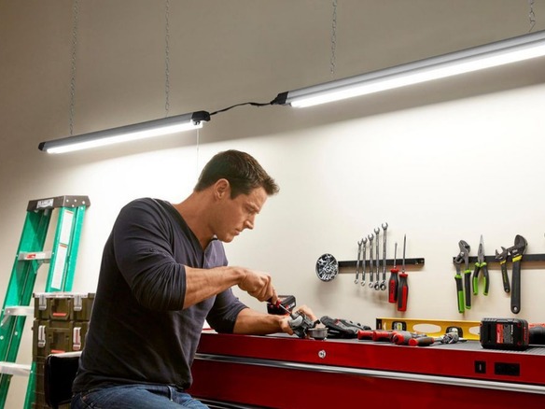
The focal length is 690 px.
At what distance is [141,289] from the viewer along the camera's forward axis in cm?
201

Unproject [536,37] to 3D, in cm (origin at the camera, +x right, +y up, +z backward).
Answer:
(101, 64, -260)

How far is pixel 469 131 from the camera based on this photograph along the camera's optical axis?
3357mm

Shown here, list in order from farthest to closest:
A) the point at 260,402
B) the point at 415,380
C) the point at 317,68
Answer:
the point at 317,68 → the point at 260,402 → the point at 415,380

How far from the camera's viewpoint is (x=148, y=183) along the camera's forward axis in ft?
15.7

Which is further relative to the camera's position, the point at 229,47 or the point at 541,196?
the point at 229,47

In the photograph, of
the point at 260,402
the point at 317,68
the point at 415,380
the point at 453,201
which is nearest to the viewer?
the point at 415,380

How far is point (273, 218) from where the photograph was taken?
4.13 m

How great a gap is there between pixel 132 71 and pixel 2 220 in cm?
180

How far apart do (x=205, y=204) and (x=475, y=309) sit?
1.54 m

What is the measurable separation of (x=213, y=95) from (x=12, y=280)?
2127 millimetres

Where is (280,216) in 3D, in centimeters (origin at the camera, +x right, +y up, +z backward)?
(5, -7, -410)

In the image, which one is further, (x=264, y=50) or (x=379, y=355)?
(x=264, y=50)

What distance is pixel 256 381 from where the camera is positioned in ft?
9.16

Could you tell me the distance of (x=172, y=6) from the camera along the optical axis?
484 centimetres

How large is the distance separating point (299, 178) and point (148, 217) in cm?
196

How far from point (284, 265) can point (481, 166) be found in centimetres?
132

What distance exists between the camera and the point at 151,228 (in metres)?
2.15

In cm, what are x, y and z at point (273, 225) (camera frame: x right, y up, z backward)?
(1, -13, -413)

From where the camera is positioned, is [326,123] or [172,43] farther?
[172,43]

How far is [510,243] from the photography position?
316 centimetres

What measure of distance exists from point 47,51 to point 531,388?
16.1 feet

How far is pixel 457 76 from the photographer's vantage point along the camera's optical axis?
3421 mm
